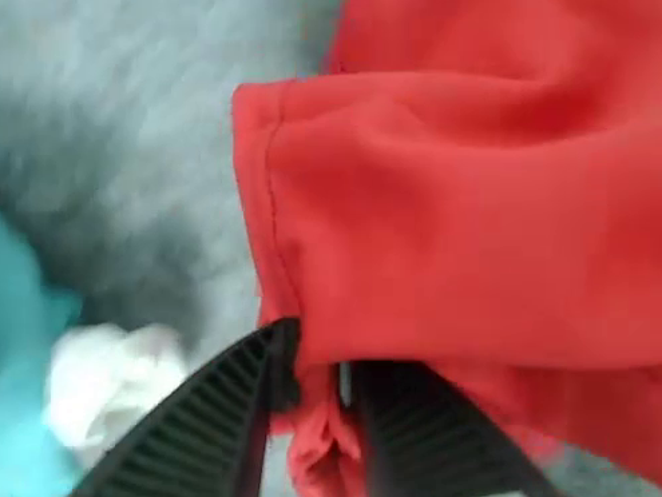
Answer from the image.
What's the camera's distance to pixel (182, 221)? 0.197 m.
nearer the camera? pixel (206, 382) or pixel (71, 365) Pixel (206, 382).
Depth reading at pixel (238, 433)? 0.097 m.
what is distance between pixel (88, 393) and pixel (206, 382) 0.063 m.
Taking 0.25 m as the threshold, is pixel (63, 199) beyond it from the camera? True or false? False.
